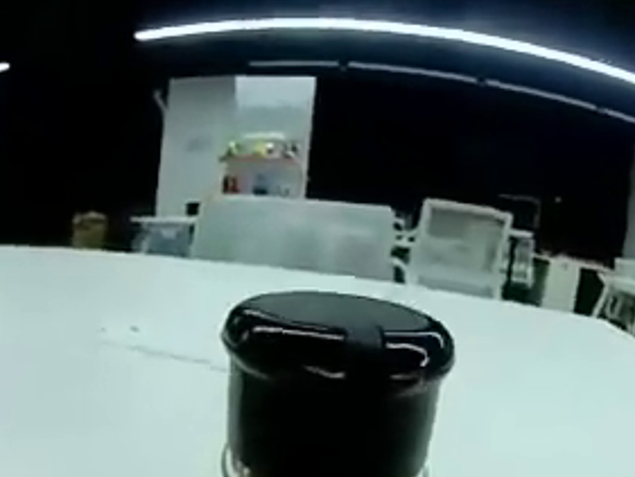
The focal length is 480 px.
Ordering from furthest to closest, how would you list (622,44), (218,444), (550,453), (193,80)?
(193,80)
(622,44)
(550,453)
(218,444)

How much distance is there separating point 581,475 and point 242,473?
0.814ft

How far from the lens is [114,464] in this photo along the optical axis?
0.198m

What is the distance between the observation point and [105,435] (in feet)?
0.742

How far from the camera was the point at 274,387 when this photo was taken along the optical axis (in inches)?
2.73

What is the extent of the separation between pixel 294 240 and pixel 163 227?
3151mm

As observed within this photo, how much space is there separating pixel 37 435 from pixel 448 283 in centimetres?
212.5

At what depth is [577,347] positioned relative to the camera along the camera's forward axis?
0.566 meters

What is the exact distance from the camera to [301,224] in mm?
1065

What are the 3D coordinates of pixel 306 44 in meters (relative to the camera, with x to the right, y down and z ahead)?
(-0.090, -2.009, 4.623)

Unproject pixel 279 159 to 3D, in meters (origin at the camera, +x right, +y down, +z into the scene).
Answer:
(-0.313, -0.672, 3.991)

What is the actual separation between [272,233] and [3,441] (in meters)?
0.880

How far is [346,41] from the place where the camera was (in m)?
4.454

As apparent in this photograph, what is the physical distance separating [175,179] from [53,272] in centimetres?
485.8

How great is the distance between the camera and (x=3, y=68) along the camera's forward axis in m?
4.097

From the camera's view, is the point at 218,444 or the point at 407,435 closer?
the point at 407,435

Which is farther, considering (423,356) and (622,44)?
(622,44)

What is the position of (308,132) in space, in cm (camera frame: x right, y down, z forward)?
(-6.9, -91.2, 401.9)

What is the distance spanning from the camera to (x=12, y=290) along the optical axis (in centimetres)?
57.0

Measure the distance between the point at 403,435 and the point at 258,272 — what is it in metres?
0.827

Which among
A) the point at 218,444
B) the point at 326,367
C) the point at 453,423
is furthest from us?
the point at 453,423

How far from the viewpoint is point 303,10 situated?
3496mm
